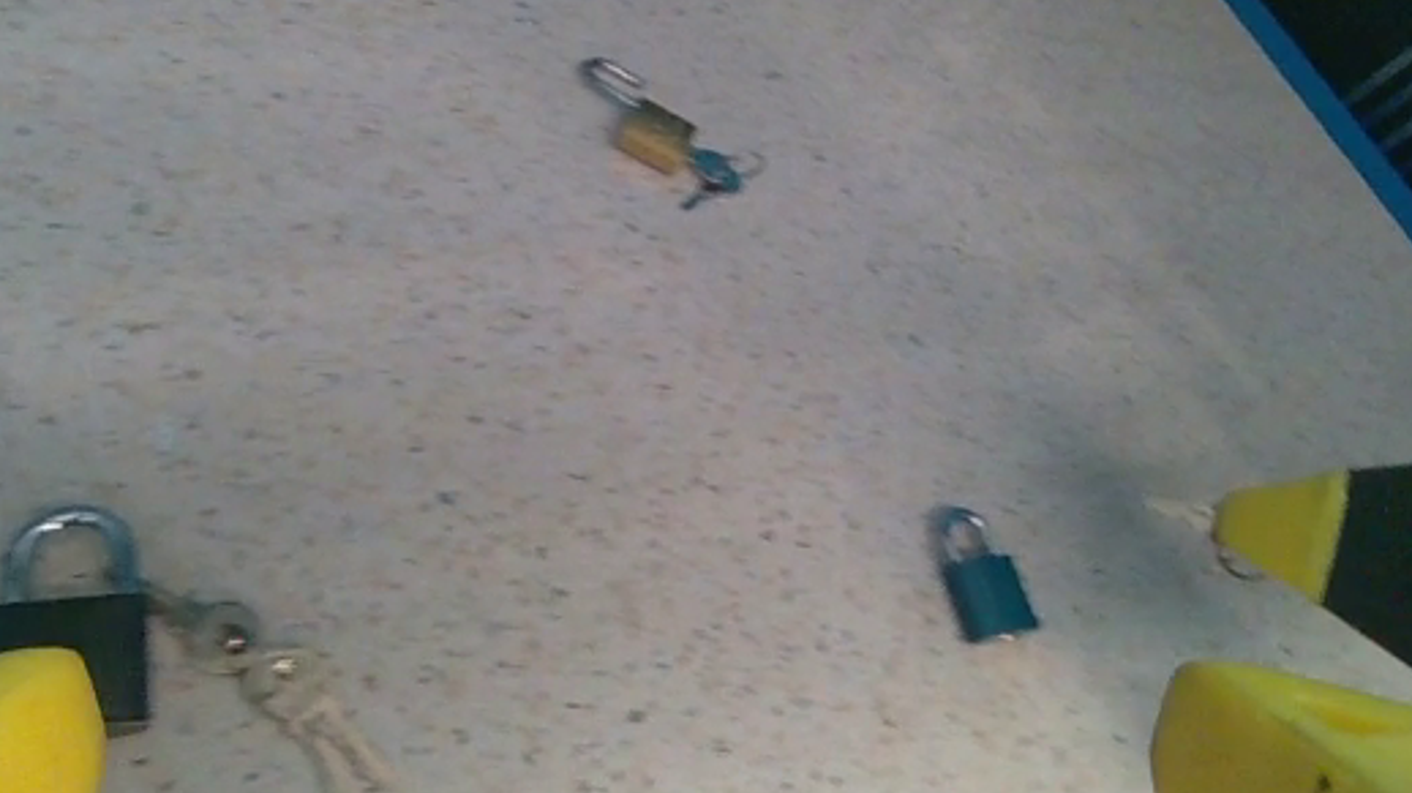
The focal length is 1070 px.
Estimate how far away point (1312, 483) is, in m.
0.277
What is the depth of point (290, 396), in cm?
28.2
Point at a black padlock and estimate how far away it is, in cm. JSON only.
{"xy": [72, 617], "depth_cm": 22.3}
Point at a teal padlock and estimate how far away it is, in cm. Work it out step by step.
Position in the image: (990, 581)
Opposite edges: (953, 507), (1003, 637)
Size in the image = sqrt((1003 - 953)^2 + (637 - 507)^2) = 139 px
True size ≈ 4.3 cm
Distance from the camera = focal length * true size / size in the image = 1070 * 4.3 / 139 = 33.1 cm
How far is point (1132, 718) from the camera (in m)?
0.330
